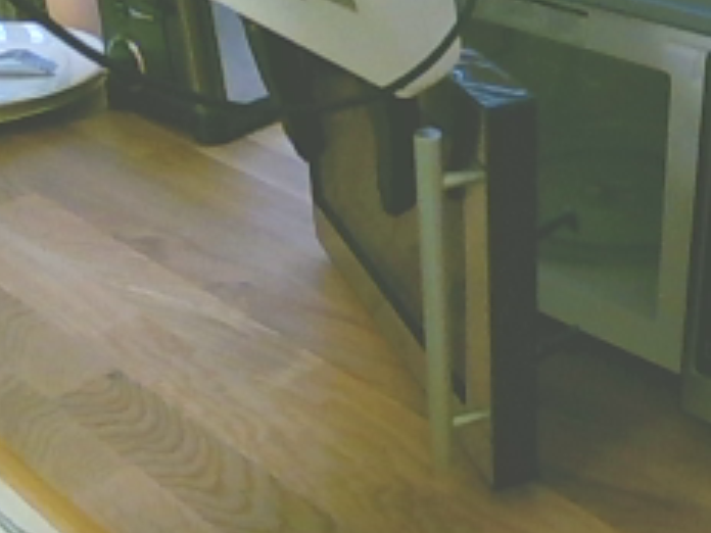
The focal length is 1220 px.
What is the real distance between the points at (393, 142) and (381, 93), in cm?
3.5
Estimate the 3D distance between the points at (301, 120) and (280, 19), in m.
0.089
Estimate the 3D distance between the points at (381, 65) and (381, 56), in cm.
0.6
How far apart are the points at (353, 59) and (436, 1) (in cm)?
5.8
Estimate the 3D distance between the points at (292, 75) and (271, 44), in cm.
2.4
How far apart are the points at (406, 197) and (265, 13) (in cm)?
12.2
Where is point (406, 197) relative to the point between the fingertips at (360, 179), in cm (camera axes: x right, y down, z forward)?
3.0, 1.3, -3.6
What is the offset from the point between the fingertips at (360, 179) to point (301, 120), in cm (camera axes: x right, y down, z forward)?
-3.5, -3.4, 0.5
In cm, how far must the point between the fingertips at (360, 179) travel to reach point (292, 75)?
7.0
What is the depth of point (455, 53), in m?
0.579
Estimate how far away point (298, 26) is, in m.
0.619
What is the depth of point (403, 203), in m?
0.670
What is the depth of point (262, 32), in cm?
67.3
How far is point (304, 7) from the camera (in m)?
0.605
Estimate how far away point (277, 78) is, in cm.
69.0
